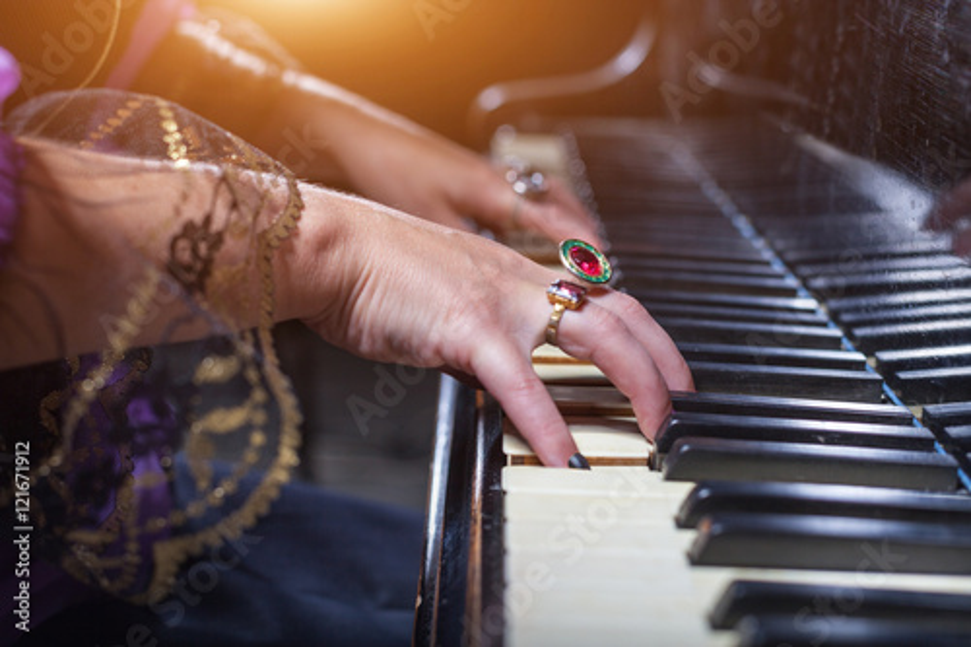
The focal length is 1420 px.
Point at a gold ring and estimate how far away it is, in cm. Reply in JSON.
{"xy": [562, 304], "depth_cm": 46.7}
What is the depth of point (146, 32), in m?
0.645
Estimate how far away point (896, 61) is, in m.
0.512
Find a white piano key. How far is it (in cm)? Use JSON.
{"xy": [589, 442], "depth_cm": 46.9}
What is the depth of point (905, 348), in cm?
50.0
